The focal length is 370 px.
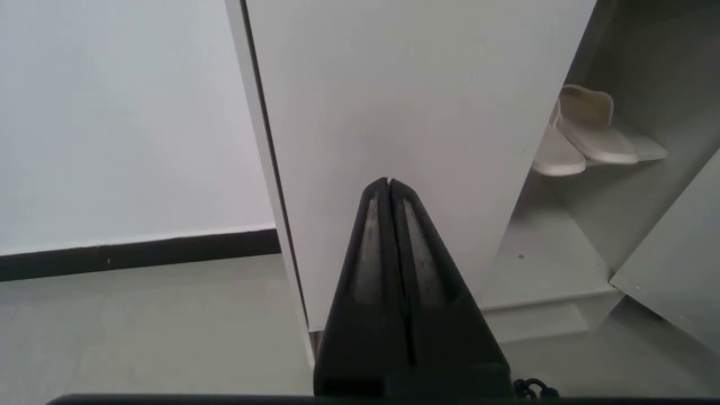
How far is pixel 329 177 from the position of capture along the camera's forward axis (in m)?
0.336

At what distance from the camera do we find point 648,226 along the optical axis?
54.9 centimetres

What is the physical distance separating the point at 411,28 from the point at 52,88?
1.896ft

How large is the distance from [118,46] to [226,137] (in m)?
0.197

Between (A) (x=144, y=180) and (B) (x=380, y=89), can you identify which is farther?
(A) (x=144, y=180)

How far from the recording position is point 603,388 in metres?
0.644

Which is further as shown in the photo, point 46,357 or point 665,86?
point 46,357

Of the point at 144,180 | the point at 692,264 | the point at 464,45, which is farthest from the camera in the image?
the point at 144,180

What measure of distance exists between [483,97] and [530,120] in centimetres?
6.0

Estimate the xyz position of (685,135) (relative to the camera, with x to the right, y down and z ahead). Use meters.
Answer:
(0.432, -0.094, 0.483)

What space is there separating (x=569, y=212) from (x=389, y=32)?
633mm

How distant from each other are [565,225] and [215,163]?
2.209 ft

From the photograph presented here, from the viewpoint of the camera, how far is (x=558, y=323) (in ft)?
2.343

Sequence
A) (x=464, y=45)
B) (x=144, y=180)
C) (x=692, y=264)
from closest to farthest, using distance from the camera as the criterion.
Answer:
(x=464, y=45) → (x=692, y=264) → (x=144, y=180)

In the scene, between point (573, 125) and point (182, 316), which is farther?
point (182, 316)

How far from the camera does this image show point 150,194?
2.312 ft

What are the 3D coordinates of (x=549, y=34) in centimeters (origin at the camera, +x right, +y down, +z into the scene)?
(14.7, -13.3, 28.3)

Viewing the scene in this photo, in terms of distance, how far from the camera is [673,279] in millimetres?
528

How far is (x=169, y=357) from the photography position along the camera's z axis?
0.685 meters

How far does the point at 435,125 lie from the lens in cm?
32.1

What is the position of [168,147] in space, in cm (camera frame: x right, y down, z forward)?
(-33.2, -10.3, 64.2)

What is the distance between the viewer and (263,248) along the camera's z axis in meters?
0.828

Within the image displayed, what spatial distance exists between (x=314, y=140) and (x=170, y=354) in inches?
23.53
